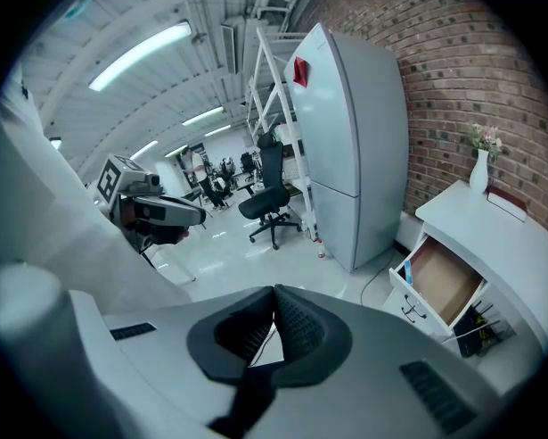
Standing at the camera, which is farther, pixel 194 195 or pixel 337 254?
pixel 194 195

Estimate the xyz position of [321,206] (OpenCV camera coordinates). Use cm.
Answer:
(42.0, -11.6, 116.2)

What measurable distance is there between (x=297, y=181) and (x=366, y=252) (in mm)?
1029

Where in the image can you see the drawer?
(444, 283)

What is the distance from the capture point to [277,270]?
4.414 ft

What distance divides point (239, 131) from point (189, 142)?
7.315 feet

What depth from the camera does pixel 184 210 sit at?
0.597ft

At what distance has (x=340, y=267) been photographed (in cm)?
115.8

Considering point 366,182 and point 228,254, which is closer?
point 366,182

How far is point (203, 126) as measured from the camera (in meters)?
4.718

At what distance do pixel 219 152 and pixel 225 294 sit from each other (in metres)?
5.805

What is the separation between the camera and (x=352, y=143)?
53.2cm

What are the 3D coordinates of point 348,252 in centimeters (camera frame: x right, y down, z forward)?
(57.5, 24.9, 94.5)

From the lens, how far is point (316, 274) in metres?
1.177

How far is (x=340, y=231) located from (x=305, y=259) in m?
0.546

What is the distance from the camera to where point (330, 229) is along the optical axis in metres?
1.149

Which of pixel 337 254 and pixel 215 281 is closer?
pixel 337 254

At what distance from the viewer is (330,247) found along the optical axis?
129.5cm
